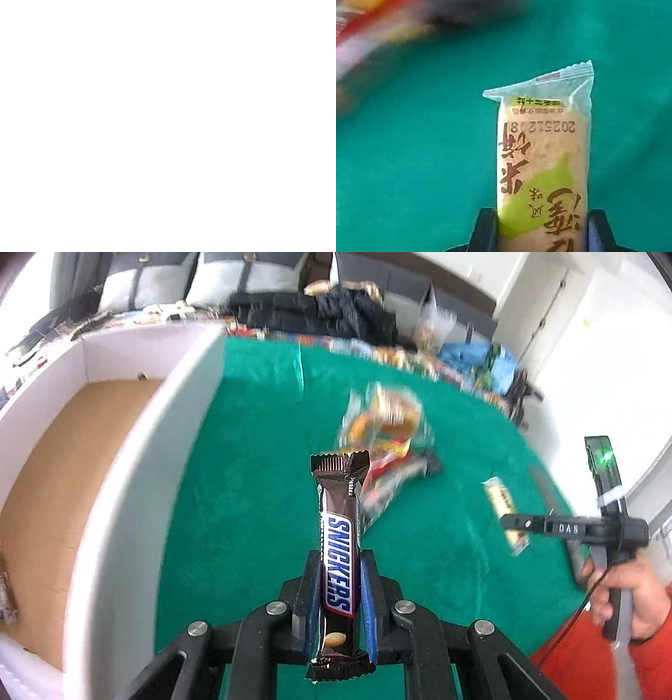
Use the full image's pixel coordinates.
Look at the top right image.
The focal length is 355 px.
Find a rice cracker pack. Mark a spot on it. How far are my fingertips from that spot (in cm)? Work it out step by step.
Where the fingertips would meet: at (539, 226), depth ~ 12.9 cm
Rice cracker pack: at (543, 203), depth ~ 10.9 cm
Forward = object depth - fingertip depth = 10.9 - 12.9 = -2.0 cm
Right of the fingertips ~ 0.1 cm
Down from the fingertips ~ -1.3 cm
Straight-line distance = sqrt(forward**2 + right**2 + down**2) = sqrt((-2.0)**2 + 0.1**2 + (-1.3)**2) = 2.4 cm
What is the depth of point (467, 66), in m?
0.19
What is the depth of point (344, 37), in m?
0.18
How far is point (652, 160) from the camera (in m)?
0.15
